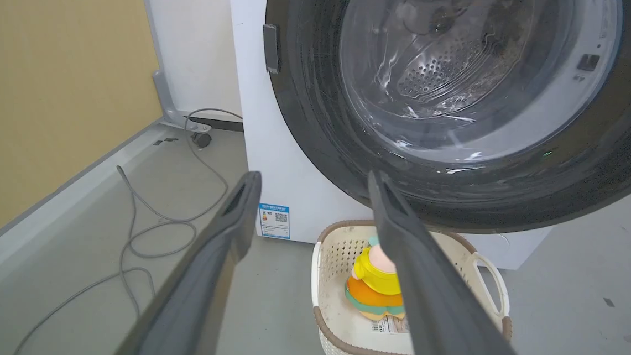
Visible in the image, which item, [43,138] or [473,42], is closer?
[473,42]

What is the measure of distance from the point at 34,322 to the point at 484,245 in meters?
0.90

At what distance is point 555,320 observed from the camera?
0.54m

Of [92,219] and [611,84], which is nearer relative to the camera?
[611,84]

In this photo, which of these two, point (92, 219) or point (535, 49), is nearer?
point (535, 49)

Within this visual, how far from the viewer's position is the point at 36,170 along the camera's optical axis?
0.63 meters

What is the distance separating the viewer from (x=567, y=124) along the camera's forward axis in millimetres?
375

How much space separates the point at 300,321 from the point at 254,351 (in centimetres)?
9.5

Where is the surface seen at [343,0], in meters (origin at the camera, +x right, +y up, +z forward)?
(0.035, 0.226, 0.329)

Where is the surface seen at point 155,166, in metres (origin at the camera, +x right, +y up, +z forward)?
(-0.531, 0.037, 0.897)

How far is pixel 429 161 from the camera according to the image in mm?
443

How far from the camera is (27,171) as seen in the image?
24.02 inches

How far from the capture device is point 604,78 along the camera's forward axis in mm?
335

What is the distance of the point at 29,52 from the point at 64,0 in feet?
0.52

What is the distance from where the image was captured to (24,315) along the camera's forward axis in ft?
1.68

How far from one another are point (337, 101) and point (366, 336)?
16.78 inches

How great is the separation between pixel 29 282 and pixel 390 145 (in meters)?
0.80

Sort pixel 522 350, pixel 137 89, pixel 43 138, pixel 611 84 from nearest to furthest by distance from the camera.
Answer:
1. pixel 611 84
2. pixel 522 350
3. pixel 43 138
4. pixel 137 89

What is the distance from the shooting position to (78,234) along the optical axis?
671mm

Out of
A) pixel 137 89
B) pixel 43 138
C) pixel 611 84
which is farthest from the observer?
pixel 137 89

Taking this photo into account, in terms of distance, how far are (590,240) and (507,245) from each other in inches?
15.21

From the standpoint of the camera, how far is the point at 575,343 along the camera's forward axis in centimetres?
50.1

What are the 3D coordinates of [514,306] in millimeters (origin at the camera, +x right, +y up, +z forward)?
(418, -272, 561)
